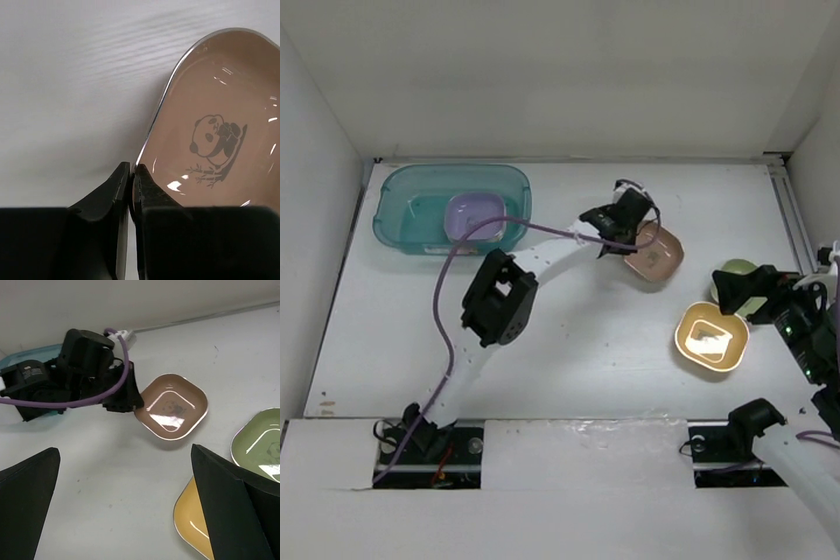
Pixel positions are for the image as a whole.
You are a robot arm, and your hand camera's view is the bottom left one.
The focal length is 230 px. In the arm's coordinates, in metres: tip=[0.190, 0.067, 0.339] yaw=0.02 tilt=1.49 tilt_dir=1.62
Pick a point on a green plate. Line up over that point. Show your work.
Green plate: at (277, 449)
Spot straight below the gripper: (199, 531)
Error right in the picture ≈ 0.159 m
Error up in the picture ≈ 0.123 m
Picture right, in the arm's axes = (cos(yaw), sin(yaw)) = (cos(0.02), sin(0.02)) = (1.000, 0.020)
Picture up, in the arm's axes = (-sin(yaw), cos(yaw)) = (-0.020, 1.000)
Move = error right × picture right + error up × picture up = 0.159 × (1.000, 0.020) + 0.123 × (-0.020, 1.000) = (0.157, 0.126) m
Goal = tip + move = (0.190, 0.067) + (0.157, 0.126) = (0.347, 0.193) m
Distance to move = √(0.157² + 0.126²) = 0.201 m
Already lined up (within 0.02 m)? 0.201 ≥ 0.02, so no
